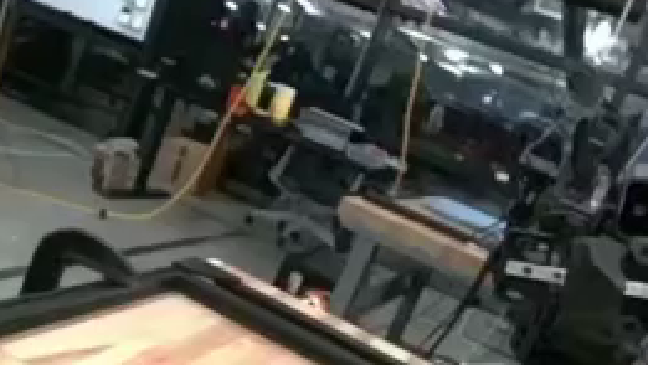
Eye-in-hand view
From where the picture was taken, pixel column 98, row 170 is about 4.97 m away.
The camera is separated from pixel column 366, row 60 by 5.01 m.
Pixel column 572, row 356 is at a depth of 0.74 m.
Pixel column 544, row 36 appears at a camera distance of 5.06 m.
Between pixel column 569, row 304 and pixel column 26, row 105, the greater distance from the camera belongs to pixel column 26, row 105.
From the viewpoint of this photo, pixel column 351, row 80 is 4.97 m away.
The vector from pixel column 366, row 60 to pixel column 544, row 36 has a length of 1.02 m.
